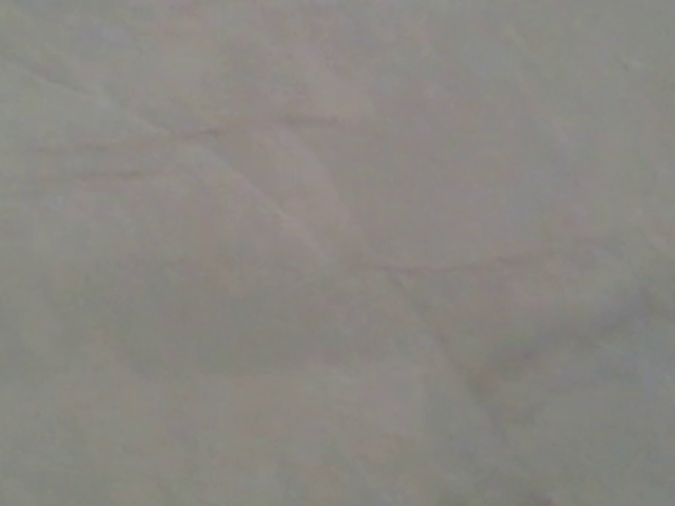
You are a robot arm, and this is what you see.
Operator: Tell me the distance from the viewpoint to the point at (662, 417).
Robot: Looks like 165 millimeters.
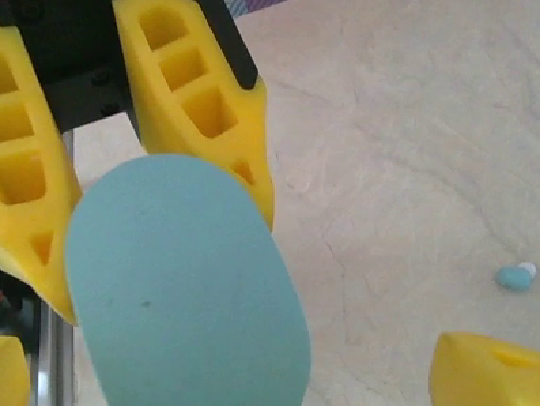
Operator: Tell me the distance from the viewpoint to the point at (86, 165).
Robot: Looks like 559 millimeters.
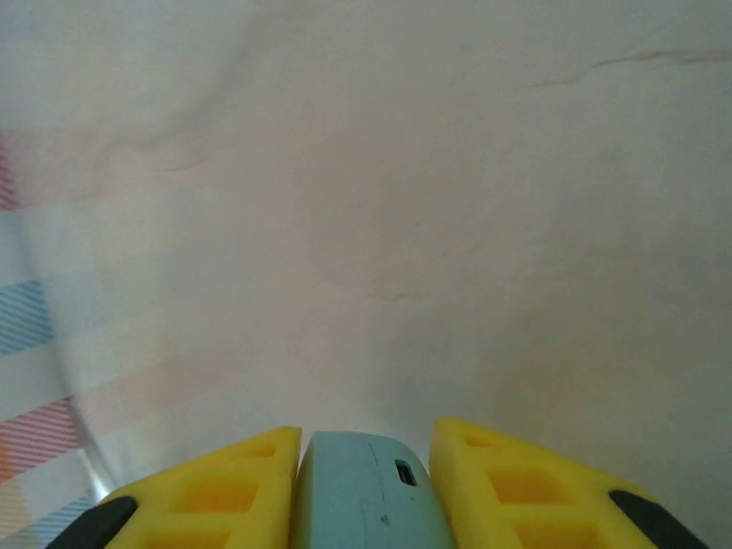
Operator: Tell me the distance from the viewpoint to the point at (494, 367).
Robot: Looks like 91 millimeters.
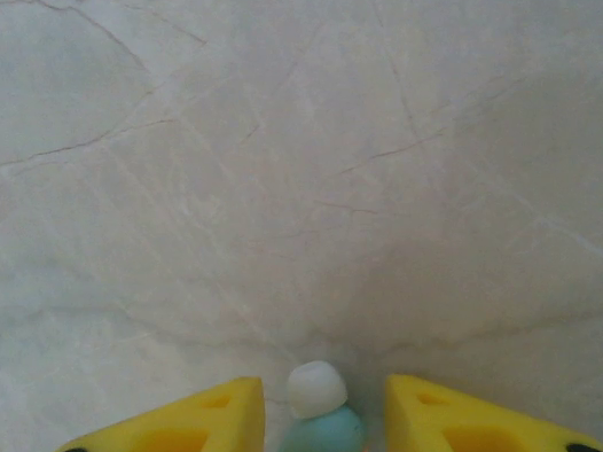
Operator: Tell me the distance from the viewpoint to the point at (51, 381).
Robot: Looks like 142 millimeters.
